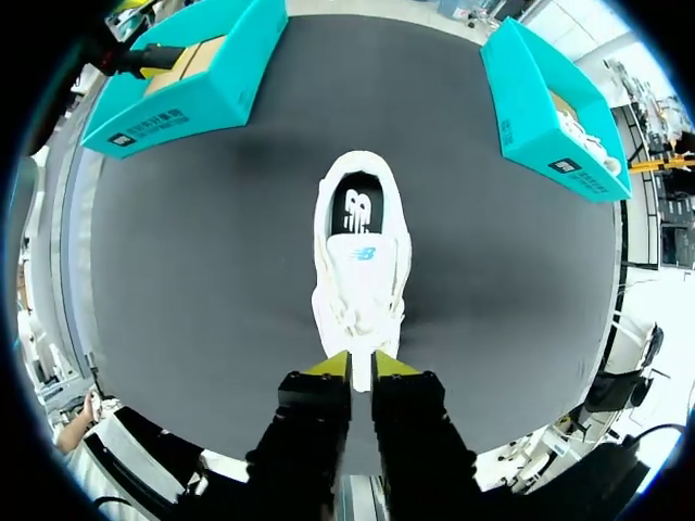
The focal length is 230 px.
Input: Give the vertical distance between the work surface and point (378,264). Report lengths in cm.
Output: 9.8 cm
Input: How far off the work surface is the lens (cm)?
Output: 30.2 cm
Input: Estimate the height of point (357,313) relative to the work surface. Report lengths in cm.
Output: 9.5 cm
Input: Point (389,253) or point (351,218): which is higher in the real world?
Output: point (389,253)
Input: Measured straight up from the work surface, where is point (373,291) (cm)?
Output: 9.7 cm
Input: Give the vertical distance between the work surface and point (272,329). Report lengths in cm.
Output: 0.0 cm
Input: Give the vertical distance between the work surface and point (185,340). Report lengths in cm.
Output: 0.0 cm
